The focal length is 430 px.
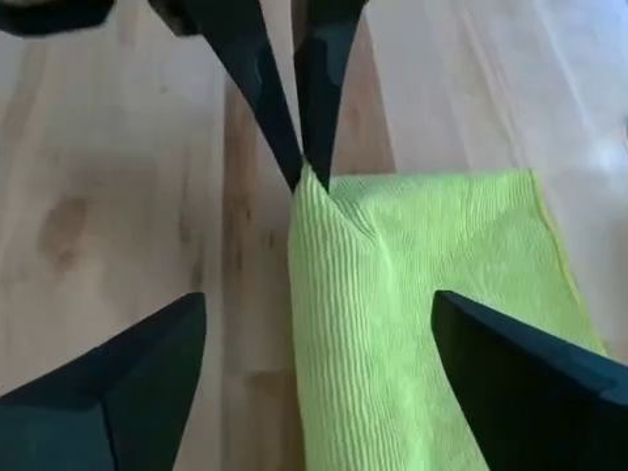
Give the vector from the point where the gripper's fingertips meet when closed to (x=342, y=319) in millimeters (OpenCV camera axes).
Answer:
(8, 11, 41)

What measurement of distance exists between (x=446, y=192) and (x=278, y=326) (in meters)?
0.110

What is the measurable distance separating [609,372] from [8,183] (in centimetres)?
20.5

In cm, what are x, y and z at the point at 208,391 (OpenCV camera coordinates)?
(-4.0, 5.8, 15.6)

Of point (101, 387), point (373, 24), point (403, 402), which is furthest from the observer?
point (373, 24)

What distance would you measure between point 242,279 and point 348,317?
0.168 ft

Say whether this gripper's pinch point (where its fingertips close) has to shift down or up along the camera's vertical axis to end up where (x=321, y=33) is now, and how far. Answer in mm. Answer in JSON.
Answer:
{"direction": "up", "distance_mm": 81}

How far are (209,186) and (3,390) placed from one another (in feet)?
0.365

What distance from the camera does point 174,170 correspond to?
0.628ft

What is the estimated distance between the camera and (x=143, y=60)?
21.3 cm

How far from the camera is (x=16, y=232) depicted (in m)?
0.161

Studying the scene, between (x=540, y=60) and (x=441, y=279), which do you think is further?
(x=540, y=60)

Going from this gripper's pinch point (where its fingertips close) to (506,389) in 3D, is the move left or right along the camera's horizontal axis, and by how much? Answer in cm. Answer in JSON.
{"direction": "right", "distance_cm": 3.3}

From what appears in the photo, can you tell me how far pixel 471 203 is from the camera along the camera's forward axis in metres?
0.221

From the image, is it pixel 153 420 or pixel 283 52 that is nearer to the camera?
pixel 153 420

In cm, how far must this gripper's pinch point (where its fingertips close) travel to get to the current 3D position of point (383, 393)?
6.4

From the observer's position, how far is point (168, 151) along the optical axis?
0.639 ft

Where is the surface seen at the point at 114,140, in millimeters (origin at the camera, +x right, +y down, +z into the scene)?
(-92, -44, 190)

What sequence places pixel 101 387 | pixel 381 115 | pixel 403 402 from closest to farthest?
pixel 101 387 < pixel 403 402 < pixel 381 115

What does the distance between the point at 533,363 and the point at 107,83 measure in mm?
212

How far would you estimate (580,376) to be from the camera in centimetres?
6.8

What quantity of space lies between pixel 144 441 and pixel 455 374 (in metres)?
0.066

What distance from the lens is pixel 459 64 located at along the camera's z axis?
27.4 centimetres

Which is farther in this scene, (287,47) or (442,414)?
(287,47)

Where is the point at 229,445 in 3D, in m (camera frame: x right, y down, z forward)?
(-0.031, 0.076, 0.150)

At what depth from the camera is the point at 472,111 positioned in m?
0.258

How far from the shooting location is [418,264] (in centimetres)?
20.1
